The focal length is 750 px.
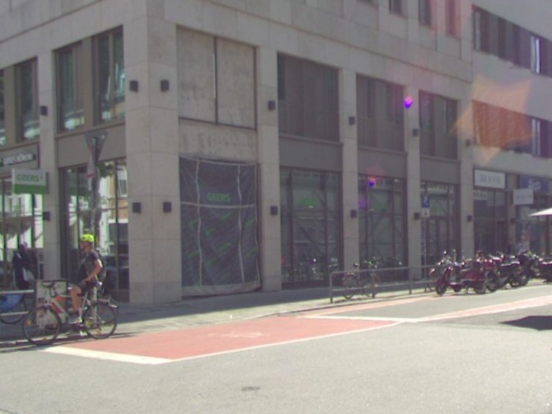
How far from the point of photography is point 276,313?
18865 millimetres

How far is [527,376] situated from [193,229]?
14668mm

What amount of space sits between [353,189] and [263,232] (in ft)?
15.8

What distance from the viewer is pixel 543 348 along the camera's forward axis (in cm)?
1091

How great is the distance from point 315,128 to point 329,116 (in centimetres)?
88

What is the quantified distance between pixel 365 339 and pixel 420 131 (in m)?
19.7

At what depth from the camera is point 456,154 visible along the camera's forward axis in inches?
1300

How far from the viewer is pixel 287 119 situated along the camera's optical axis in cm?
2526

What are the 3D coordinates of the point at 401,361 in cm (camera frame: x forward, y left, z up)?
(1012, -173, -207)

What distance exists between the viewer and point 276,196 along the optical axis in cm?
2440

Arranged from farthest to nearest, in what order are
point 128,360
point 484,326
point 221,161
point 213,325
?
point 221,161, point 213,325, point 484,326, point 128,360

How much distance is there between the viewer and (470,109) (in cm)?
3372

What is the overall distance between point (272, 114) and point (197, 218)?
448cm

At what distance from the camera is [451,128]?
33.1 meters

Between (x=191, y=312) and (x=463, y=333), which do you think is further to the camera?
(x=191, y=312)

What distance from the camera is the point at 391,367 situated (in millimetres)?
9630

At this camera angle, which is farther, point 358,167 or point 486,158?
point 486,158

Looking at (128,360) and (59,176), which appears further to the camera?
(59,176)

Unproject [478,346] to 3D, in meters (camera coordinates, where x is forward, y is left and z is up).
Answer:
(11.50, -3.19, -2.12)

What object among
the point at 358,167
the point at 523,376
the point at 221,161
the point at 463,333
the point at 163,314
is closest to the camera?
the point at 523,376

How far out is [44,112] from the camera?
81.4 ft

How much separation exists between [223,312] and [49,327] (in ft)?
18.5

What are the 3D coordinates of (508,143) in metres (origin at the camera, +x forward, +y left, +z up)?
(37.52, -11.76, 3.09)
